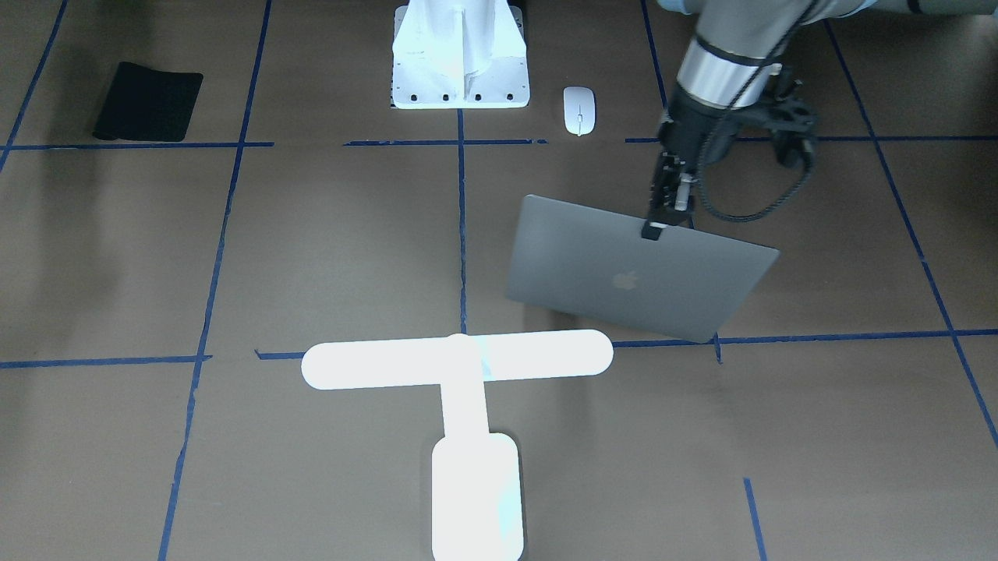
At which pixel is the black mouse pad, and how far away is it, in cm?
(142, 103), 99.8 cm
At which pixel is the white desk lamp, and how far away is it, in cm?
(476, 509), 42.5 cm
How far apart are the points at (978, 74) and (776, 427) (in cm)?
93.7
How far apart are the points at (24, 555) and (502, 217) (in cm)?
80.9
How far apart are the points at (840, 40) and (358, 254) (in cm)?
110.0
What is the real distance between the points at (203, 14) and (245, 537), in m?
1.004
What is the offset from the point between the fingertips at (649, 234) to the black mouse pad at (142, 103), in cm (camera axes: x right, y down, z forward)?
-84.2, -27.7, 35.7
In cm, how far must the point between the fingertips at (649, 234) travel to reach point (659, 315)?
15.2
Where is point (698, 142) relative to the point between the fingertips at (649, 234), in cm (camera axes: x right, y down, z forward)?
0.9, -7.5, -13.4
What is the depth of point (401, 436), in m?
0.778
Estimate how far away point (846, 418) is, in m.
0.815
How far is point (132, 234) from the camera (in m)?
0.885
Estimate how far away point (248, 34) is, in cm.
107.7
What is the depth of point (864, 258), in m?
0.933
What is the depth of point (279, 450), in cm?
76.2
